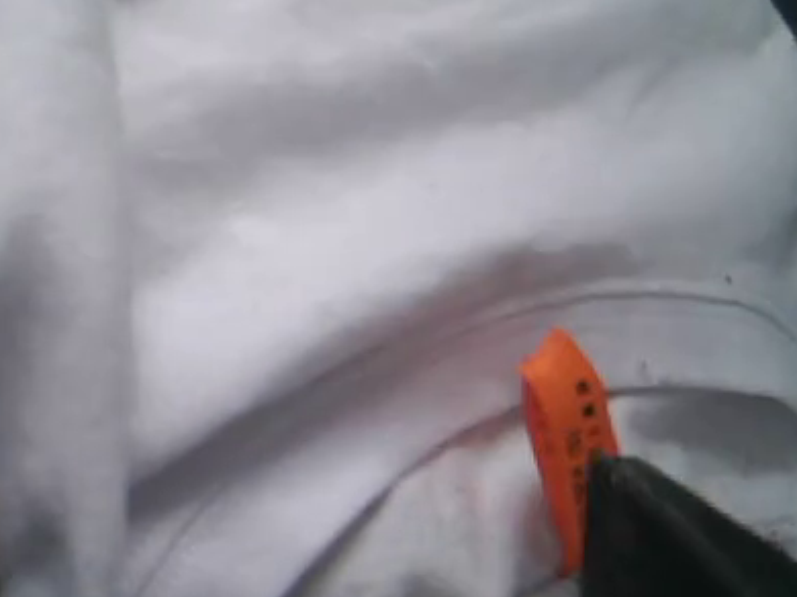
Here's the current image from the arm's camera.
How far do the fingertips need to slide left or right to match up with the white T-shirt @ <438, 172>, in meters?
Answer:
Approximately 0.027 m right.
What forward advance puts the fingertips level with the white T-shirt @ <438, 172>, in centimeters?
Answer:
The white T-shirt @ <438, 172> is 6.8 cm ahead.
